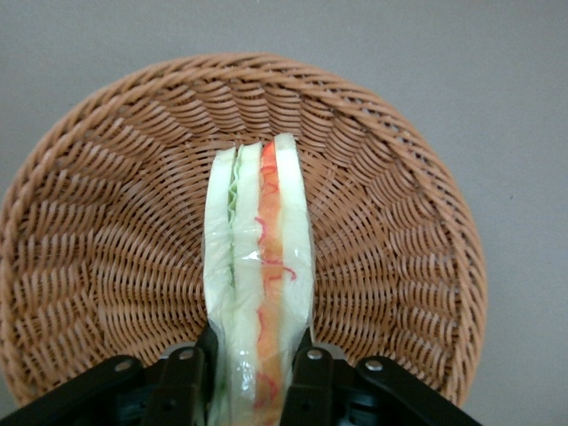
From the viewpoint of this photo, the spot at (386,380) is 10 cm away.
The distance separating the spot at (145,236) and the spot at (267,20) is roughly 17 cm.
The distance of the spot at (209,359) from the spot at (514,343) is about 25 cm.
